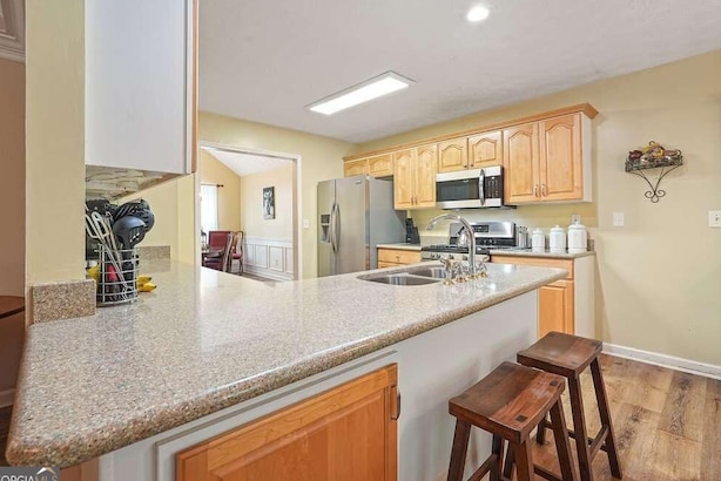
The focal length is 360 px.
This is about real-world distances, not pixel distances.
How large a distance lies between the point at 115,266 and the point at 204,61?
86.2 inches

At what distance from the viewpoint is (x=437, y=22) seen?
2.27 m

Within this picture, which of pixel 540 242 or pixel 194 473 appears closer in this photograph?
pixel 194 473

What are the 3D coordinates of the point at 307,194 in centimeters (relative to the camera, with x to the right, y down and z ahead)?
(-72, -63, 488)

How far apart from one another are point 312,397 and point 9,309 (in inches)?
76.1

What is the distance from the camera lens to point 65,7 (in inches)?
36.0

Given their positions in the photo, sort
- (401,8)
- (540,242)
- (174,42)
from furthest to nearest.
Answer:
(540,242)
(401,8)
(174,42)

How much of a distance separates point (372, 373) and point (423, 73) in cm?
273

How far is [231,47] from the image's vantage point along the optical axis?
2.56 meters

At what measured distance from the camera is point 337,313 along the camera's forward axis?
105 centimetres

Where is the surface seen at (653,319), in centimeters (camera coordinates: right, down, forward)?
(238, 65, 292)

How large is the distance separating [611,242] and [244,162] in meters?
6.88

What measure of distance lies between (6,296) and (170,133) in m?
2.07

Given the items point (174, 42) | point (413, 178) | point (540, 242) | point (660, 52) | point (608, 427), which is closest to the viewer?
point (174, 42)

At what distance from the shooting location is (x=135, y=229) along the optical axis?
1.21 metres

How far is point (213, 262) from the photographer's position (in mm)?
7108

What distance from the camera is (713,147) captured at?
2656 mm

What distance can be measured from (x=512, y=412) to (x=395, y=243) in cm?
364

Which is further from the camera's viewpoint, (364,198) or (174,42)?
(364,198)

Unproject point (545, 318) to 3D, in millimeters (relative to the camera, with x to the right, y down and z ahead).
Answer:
(1542, 652, 2999)

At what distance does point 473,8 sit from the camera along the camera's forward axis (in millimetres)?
2126

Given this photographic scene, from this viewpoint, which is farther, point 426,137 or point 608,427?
point 426,137

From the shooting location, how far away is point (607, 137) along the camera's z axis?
313 cm
